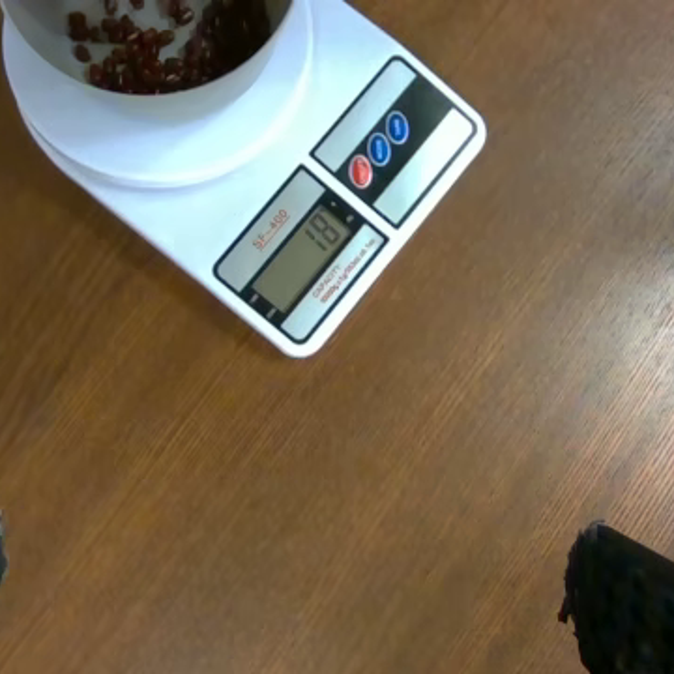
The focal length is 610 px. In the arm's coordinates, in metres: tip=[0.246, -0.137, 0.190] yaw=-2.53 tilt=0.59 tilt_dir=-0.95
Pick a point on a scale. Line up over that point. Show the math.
Scale: pixel (279, 188)
Going straight down, the gripper lands at: (295, 465)
Error right in the image ~ -0.007 m
Error up in the image ~ 0.131 m
Image right, in the arm's axes = (cos(yaw), sin(yaw)) = (cos(-2.53), sin(-2.53)) = (-0.819, -0.574)
Image up, in the arm's axes = (-sin(yaw), cos(yaw)) = (0.574, -0.819)
Move = error right * image right + error up * image up = -0.007 * (-0.819, -0.574) + 0.131 * (0.574, -0.819) = (0.081, -0.103) m
Goal = tip + move = (0.246, -0.137) + (0.081, -0.103) = (0.327, -0.240) m
Distance to move = sqrt(0.081**2 + (-0.103)**2) = 0.131 m
Lined up before the move (within 0.02 m)? 0.131 >= 0.02, so no
